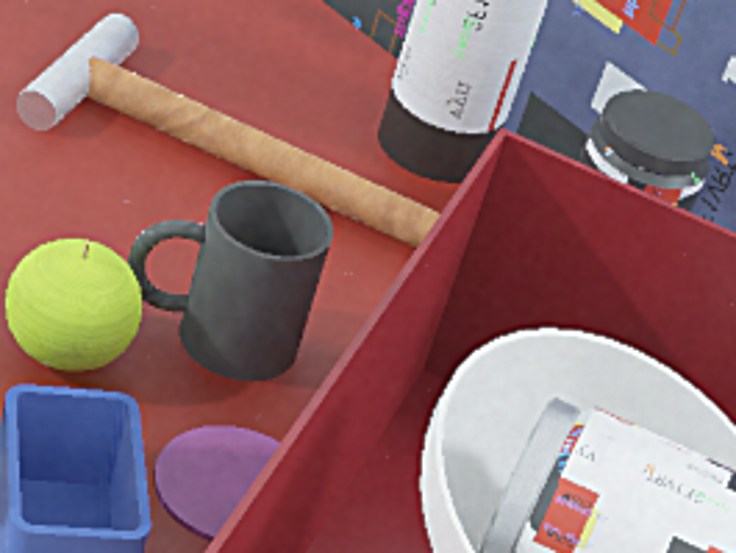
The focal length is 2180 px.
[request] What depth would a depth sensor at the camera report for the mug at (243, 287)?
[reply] 1160 millimeters
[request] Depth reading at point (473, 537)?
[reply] 985 millimeters
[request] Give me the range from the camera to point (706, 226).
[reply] 1122 millimeters
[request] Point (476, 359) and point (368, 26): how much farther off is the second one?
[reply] 1055 millimeters
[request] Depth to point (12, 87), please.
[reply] 1356 millimeters
